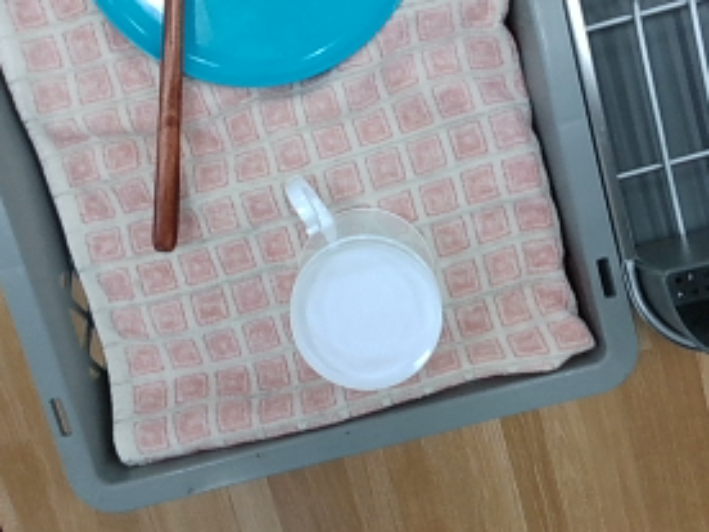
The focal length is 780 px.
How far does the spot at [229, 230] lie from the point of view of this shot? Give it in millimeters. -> I'd say 409 mm.
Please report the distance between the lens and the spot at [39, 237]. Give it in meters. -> It's 0.414 m away.
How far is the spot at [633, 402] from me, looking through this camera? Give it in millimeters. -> I'd estimate 520 mm.
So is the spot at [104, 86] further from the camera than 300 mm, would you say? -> yes
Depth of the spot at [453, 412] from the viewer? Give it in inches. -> That's 15.7 in.
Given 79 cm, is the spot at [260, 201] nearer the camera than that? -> yes
